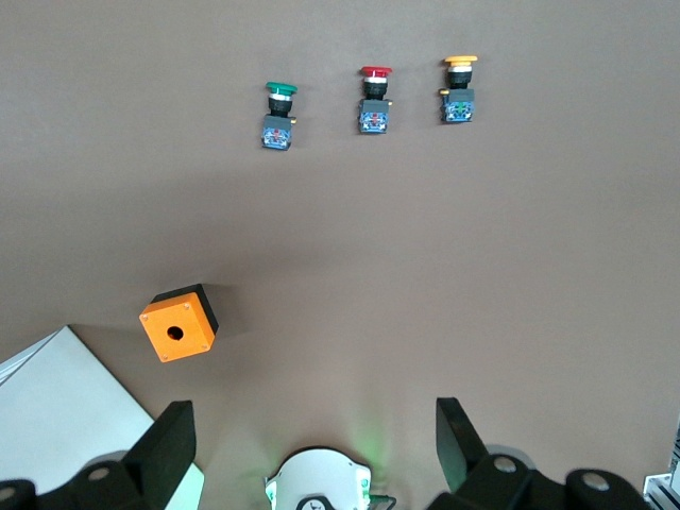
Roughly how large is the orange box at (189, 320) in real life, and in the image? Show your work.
Real span: about 8.9 cm
Edge pixels: (149, 336), (212, 311)
Span in pixels = sqrt((212 - 149)^2 + (336 - 311)^2) = 68 px
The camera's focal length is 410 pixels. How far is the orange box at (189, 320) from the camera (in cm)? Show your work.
Distance = focal length * real span / span in pixels = 410 * 8.9 / 68 = 53.7 cm
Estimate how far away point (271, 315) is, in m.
0.621
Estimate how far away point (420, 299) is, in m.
0.629
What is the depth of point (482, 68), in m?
0.521
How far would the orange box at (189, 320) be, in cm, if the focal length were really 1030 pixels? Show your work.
Distance = focal length * real span / span in pixels = 1030 * 8.9 / 68 = 134.8 cm
